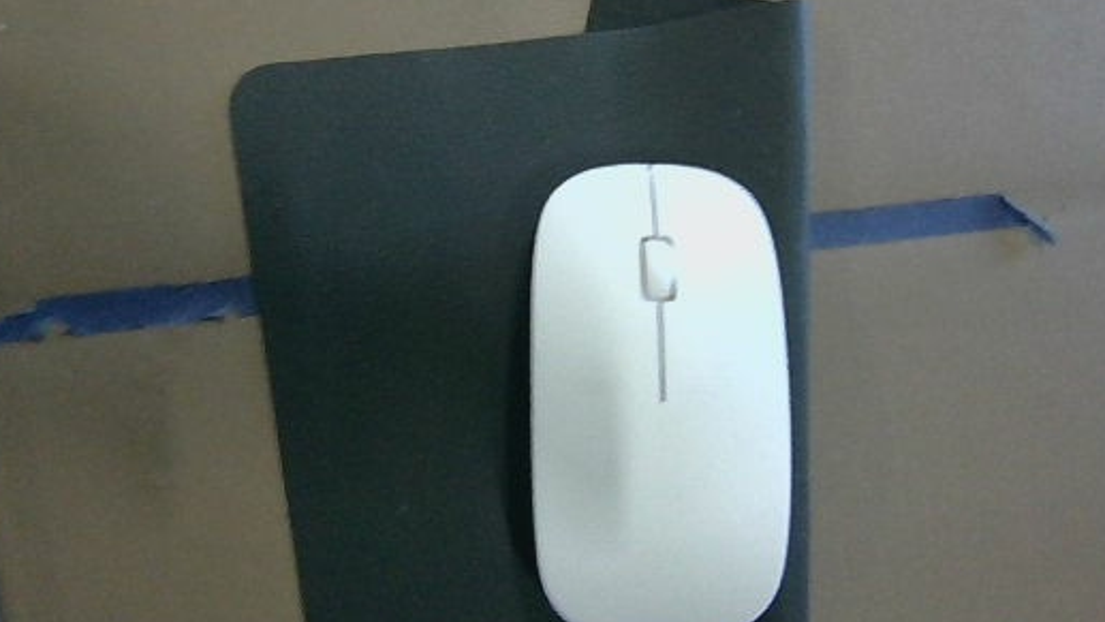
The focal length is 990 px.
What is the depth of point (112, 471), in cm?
22.5
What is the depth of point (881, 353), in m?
0.261
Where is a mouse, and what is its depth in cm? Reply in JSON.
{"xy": [661, 383], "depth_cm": 22.4}
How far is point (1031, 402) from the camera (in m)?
0.267
